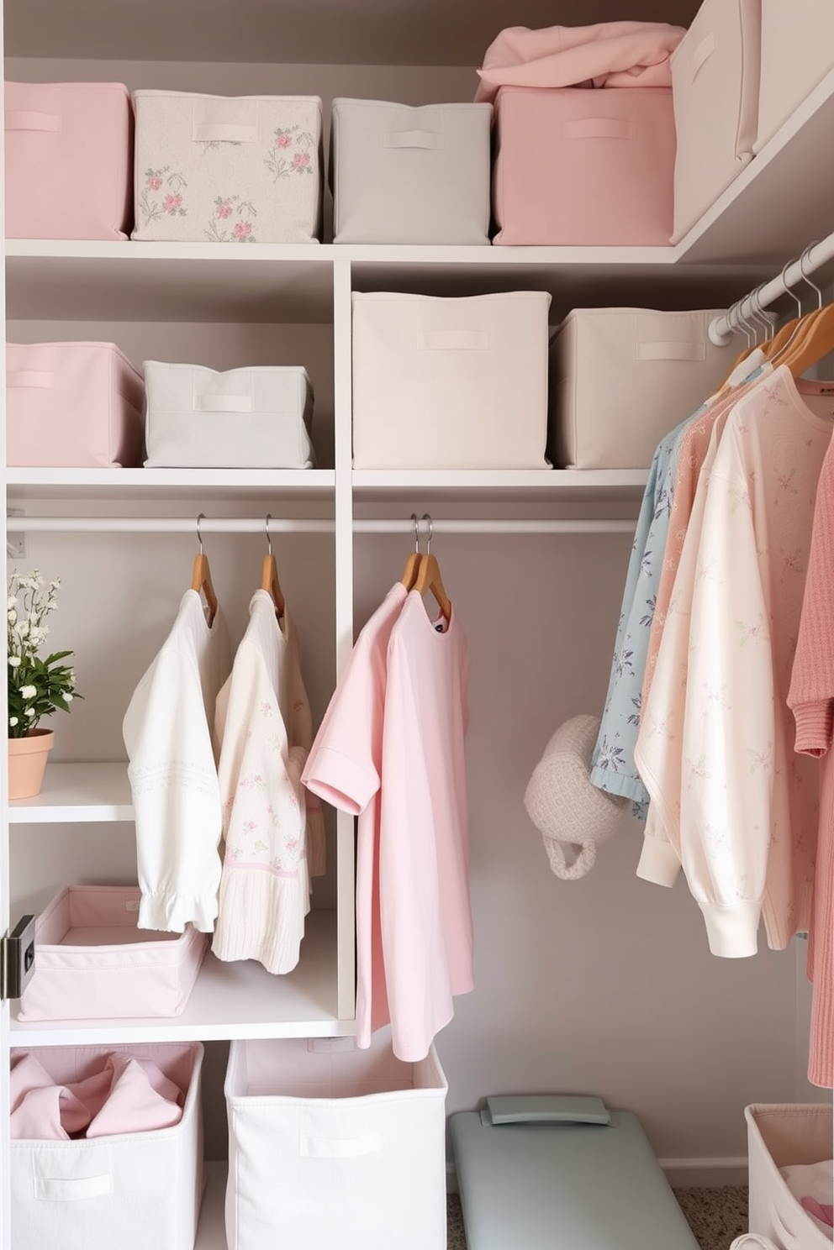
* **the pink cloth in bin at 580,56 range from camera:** 2.263 m
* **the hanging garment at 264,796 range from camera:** 2.281 m
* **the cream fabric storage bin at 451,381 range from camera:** 2.302 m
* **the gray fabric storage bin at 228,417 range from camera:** 2.301 m
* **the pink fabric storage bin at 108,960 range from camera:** 2.327 m
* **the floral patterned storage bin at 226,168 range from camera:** 2.291 m
